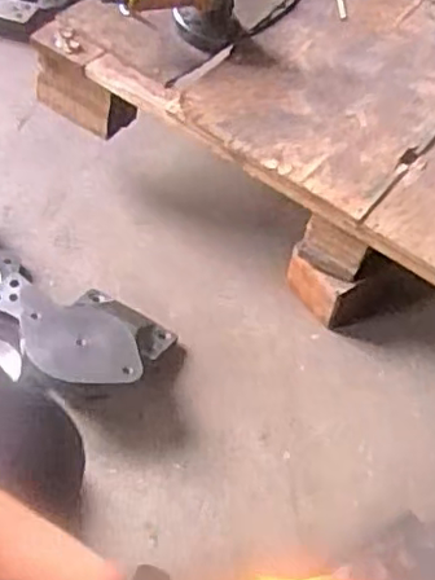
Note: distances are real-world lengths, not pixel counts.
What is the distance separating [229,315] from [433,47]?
22.53 inches

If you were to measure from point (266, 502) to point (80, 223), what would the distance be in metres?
0.518

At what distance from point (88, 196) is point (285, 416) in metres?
0.482

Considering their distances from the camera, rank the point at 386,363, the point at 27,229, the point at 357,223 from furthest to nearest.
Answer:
1. the point at 27,229
2. the point at 386,363
3. the point at 357,223

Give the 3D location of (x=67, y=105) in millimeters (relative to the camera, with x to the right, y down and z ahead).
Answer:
(-221, -272, 1127)

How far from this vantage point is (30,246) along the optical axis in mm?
1151

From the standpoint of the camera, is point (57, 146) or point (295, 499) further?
point (57, 146)

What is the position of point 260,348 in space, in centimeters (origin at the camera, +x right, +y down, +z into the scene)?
(5.9, 8.1, 105.9)

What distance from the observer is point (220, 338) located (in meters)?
1.064

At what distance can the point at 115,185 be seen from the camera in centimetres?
123.2

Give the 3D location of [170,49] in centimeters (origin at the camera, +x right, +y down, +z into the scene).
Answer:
(-7.0, -35.2, 112.6)

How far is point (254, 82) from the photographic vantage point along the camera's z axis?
1.127 metres

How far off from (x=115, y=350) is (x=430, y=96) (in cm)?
61.6

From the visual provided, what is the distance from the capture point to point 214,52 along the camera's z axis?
114.9 cm

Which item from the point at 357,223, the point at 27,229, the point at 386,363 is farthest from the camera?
the point at 27,229

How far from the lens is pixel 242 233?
1185mm

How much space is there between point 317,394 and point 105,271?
14.04 inches

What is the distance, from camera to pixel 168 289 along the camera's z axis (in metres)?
1.095

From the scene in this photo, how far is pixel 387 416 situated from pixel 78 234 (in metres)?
0.532

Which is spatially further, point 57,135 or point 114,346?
point 57,135

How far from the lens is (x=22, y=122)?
4.289ft

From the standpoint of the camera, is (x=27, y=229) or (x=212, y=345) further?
(x=27, y=229)

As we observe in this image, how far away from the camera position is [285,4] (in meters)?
1.318
